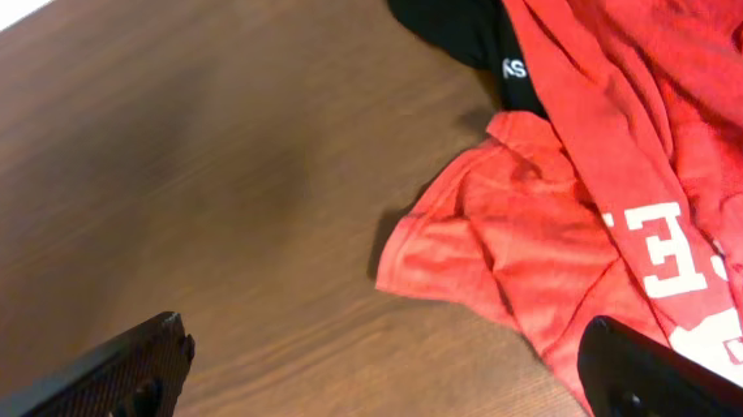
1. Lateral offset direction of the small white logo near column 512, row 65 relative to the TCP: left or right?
Right.
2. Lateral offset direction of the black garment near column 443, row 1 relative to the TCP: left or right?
Right.
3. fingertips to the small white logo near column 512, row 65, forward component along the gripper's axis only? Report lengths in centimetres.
22.2 cm.
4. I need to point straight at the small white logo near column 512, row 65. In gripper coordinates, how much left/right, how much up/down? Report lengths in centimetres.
Right by 8.6 cm, up by 2.3 cm.
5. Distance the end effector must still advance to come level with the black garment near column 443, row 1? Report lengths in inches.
11.0 in.
